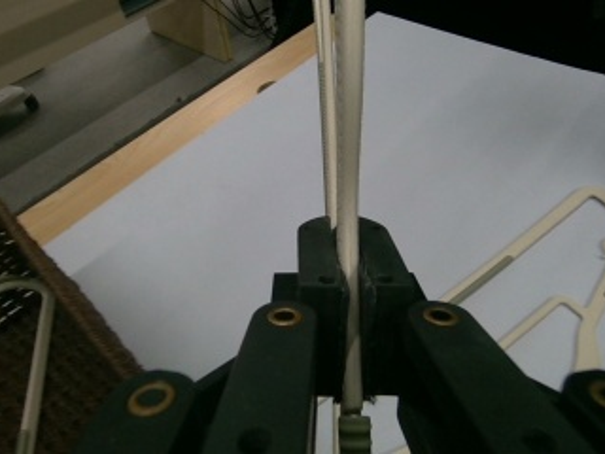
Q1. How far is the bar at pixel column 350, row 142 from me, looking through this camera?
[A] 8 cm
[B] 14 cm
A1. [A] 8 cm

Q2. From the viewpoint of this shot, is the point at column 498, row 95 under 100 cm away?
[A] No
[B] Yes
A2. [B] Yes

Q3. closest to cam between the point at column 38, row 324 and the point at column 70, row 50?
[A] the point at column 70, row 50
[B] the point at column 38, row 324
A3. [B] the point at column 38, row 324

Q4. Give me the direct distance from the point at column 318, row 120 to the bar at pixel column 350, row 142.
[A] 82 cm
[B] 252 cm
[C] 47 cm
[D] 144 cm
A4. [C] 47 cm

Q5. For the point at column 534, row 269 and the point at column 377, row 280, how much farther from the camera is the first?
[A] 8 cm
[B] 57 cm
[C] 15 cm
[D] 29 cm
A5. [D] 29 cm

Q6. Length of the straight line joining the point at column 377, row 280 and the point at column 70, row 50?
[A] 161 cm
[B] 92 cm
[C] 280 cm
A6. [A] 161 cm

